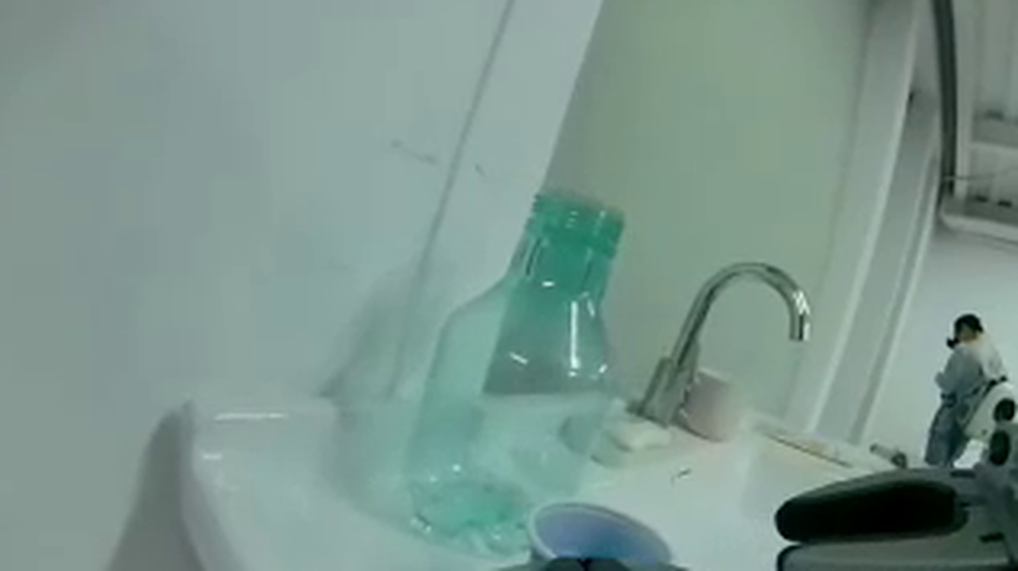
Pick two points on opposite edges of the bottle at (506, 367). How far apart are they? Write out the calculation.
True size ≈ 12.0 cm
Edge pixels: (439, 348), (608, 397)
Size in pixels = √((608 − 439)² + (397 − 348)²) = 176 px
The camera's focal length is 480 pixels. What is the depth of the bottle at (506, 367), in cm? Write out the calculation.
Depth = focal length × true size ÷ size in pixels = 480 × 12.0 ÷ 176 = 32.7 cm
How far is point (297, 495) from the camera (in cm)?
27.6
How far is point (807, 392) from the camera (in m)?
1.820
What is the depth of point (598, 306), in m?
0.331
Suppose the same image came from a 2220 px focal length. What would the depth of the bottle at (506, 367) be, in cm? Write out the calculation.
Depth = focal length × true size ÷ size in pixels = 2220 × 12.0 ÷ 176 = 151.4 cm
